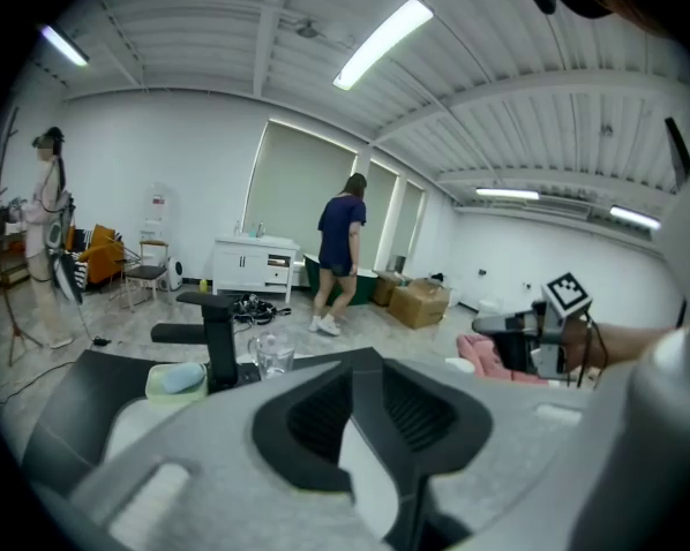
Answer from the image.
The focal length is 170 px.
- Let me know the depth of pixel (343, 258). Tell me briefly.
- Maybe 5 feet.
- How far does the camera sit from pixel (245, 266)? Tell me briefly.
- Maybe 6 feet.
- Pixel (402, 159) and pixel (220, 181): which is further from the camera? Tell me briefly.
- Pixel (402, 159) sits farther back.
